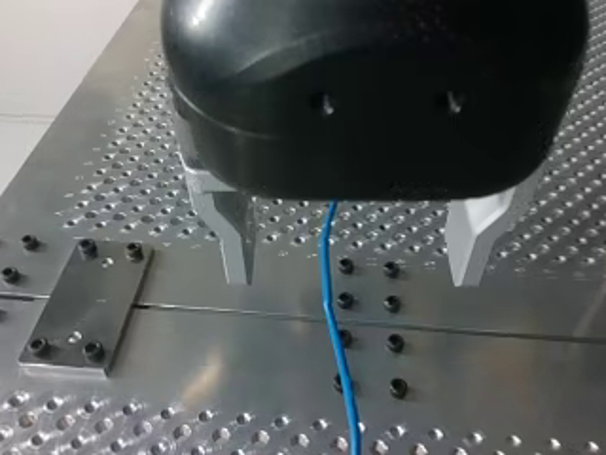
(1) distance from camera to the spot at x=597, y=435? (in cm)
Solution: 29.8 cm
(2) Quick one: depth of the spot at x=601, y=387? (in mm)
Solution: 319 mm
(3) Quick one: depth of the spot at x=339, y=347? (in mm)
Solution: 326 mm
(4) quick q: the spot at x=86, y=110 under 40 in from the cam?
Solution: yes
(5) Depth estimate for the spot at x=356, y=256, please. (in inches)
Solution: 15.5 in
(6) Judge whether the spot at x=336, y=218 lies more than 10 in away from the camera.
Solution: yes
